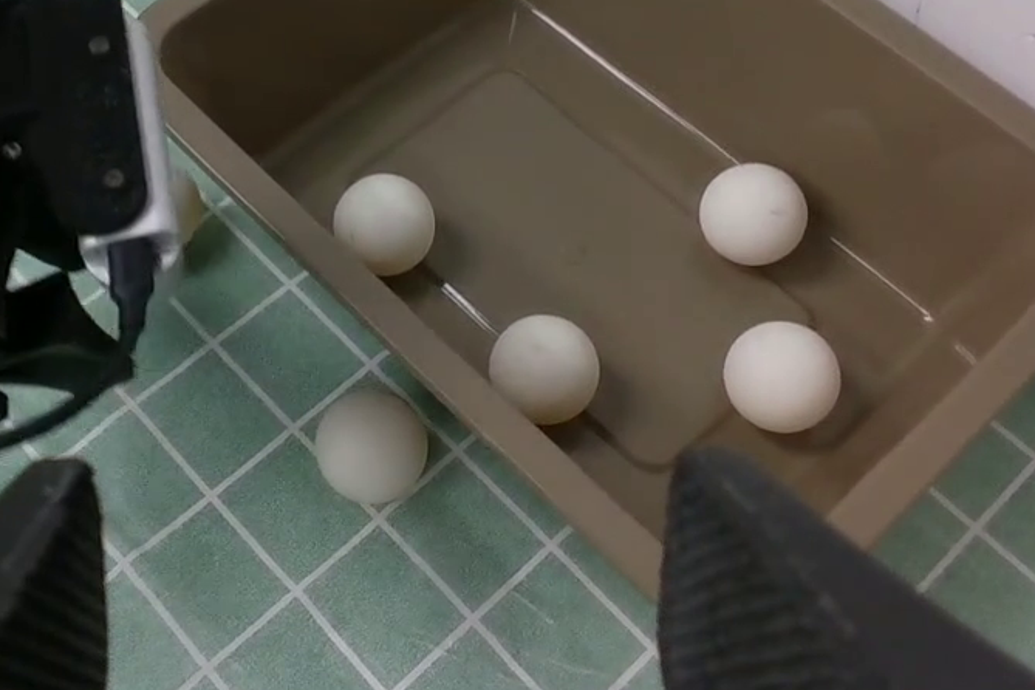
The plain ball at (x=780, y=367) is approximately 40 mm in width.
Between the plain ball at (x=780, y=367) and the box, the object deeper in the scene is the box.
